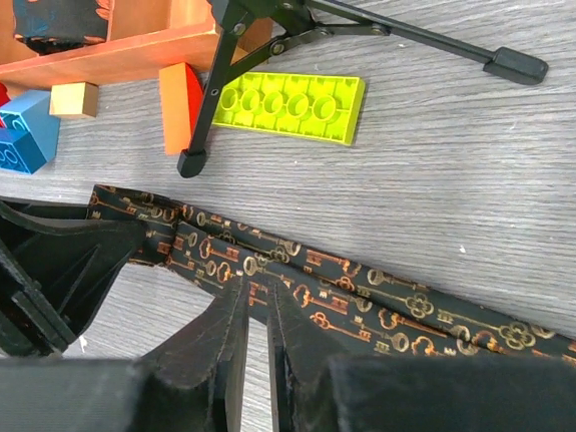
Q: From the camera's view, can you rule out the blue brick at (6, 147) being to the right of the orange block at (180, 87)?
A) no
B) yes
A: B
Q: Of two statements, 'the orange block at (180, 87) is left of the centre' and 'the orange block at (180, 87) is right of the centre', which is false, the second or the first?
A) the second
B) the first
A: A
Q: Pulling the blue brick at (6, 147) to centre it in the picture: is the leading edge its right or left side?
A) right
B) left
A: A
